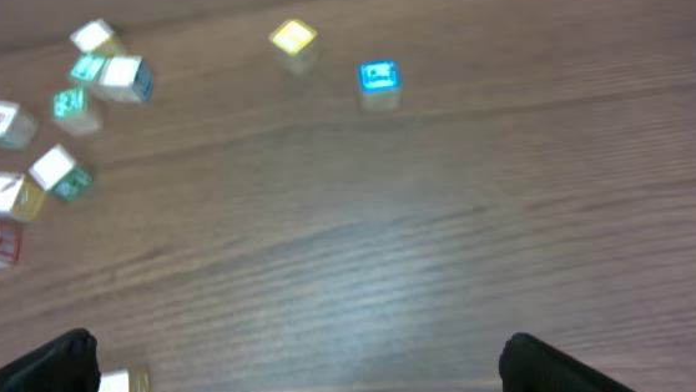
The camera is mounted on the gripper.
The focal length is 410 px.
Query: The pale wooden cube located at (x=294, y=38) less wide than 2 centimetres? Return a boolean.
Result: False
Query: I'm wondering whether the blue-marked cube located at (x=378, y=74) is less wide than 6.1 centimetres. Return a boolean.
Result: True
Query: Report the depth value at the pale wooden cube located at (x=294, y=38). Round it.
Result: About 37 centimetres.
